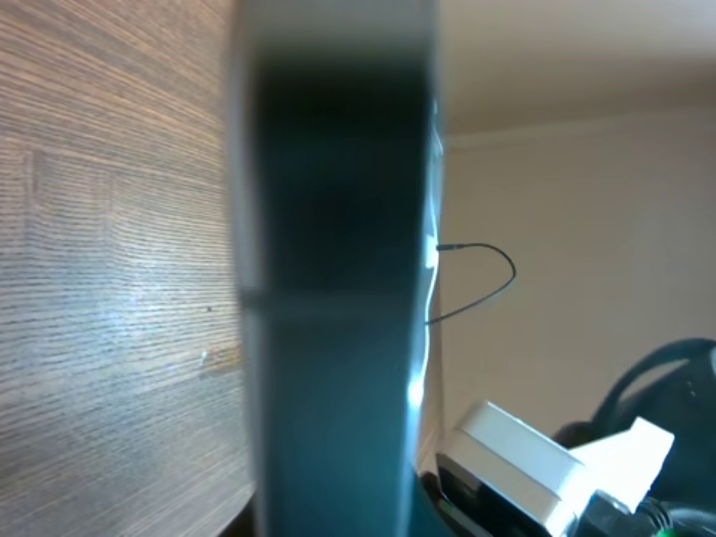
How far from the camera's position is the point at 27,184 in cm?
17.5

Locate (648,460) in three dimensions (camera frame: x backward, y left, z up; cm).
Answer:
(-14.0, -8.3, -5.5)

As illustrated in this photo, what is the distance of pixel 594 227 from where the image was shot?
3.038ft

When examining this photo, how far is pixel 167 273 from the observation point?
0.800 feet

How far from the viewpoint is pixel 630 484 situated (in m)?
0.133

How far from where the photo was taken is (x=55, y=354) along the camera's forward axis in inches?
7.19

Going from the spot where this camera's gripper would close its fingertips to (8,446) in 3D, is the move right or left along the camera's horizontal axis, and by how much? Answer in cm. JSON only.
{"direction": "left", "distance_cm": 11.8}

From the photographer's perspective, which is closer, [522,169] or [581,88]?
[581,88]

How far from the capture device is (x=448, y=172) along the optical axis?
3.311ft

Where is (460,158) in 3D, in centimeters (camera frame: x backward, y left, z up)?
(-100.2, -20.9, 22.6)

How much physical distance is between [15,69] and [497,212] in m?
0.903

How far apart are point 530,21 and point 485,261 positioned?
18.33 inches

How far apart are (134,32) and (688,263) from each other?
0.965 m

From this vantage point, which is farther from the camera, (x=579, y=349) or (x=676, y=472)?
(x=579, y=349)

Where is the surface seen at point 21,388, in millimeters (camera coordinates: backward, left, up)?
(-169, 121, -43)

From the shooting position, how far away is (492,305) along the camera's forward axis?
0.979 metres

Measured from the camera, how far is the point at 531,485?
134 mm

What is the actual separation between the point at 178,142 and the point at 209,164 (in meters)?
0.029

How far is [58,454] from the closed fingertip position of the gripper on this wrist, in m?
0.146

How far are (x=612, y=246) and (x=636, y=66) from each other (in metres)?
0.316

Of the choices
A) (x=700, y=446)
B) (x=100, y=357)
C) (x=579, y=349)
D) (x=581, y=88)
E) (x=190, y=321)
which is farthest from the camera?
(x=579, y=349)

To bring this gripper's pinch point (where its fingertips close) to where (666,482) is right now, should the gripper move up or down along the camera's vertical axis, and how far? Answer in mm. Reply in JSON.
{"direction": "down", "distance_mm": 47}

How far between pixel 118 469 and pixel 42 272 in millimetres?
93

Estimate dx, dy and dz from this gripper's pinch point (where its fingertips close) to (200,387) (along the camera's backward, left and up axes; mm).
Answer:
(-169, 84, -31)

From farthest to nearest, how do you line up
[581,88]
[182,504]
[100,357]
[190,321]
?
[581,88] > [190,321] > [100,357] > [182,504]

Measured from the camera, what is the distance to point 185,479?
0.249 metres

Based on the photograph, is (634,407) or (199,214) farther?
(199,214)
